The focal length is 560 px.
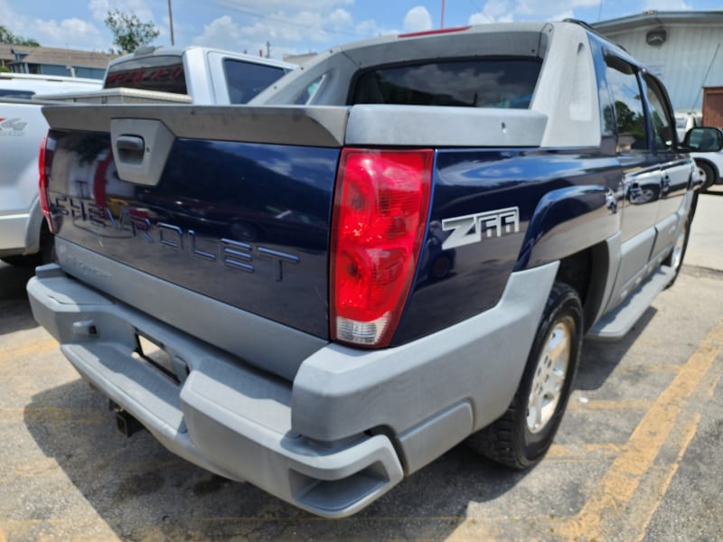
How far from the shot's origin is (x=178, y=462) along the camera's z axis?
267 centimetres

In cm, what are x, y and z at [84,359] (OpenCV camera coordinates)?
(-117, 37, 234)

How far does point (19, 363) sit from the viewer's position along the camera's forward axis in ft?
12.2

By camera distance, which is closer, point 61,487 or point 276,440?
point 276,440

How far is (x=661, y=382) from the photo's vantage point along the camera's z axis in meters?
3.60

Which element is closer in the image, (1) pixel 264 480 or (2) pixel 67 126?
(1) pixel 264 480

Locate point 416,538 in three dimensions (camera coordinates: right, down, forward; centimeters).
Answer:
(22, 106, 219)

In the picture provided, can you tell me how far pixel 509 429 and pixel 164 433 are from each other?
134 cm

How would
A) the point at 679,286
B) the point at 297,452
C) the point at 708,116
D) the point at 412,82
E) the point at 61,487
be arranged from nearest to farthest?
the point at 297,452
the point at 61,487
the point at 412,82
the point at 679,286
the point at 708,116

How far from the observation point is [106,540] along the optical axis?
2.16 metres

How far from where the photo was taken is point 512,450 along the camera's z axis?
2.34 metres

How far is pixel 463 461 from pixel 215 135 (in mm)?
1878

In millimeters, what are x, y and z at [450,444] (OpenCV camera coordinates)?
(302, 590, 1884)

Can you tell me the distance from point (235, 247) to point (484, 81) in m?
1.71

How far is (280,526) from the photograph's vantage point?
2.24 metres

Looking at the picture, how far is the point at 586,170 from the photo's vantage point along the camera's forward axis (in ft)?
7.81

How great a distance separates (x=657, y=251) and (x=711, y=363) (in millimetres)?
859

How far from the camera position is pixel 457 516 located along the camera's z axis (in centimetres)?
232

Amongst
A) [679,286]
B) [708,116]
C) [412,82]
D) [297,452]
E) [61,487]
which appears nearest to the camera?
[297,452]

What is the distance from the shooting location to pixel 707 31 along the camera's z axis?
84.0ft

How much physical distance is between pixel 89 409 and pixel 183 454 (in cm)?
153

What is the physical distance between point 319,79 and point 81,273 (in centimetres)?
178

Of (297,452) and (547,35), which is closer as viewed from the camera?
(297,452)
